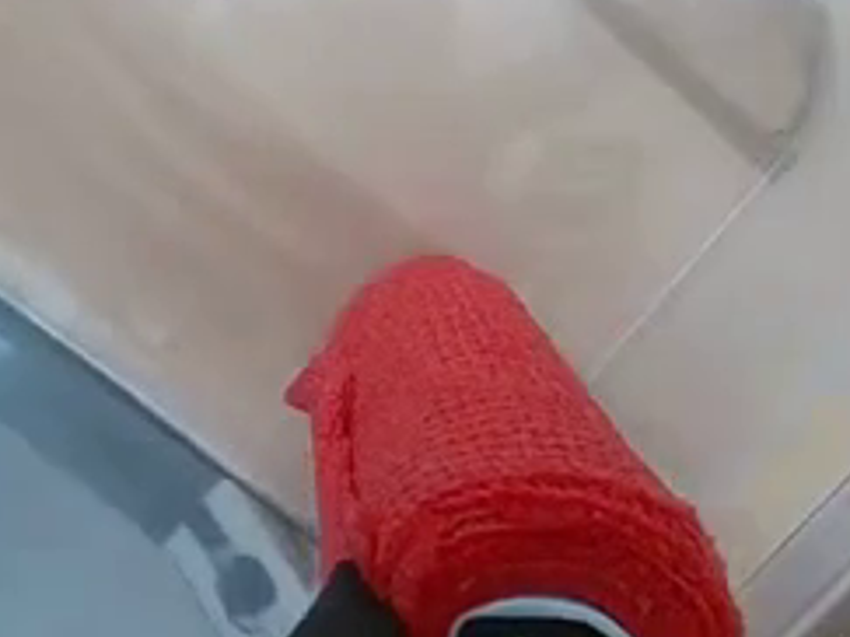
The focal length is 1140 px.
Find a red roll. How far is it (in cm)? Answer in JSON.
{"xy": [491, 498], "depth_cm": 9.3}
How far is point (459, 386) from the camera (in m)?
0.120
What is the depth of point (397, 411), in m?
0.121
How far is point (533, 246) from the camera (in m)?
0.189
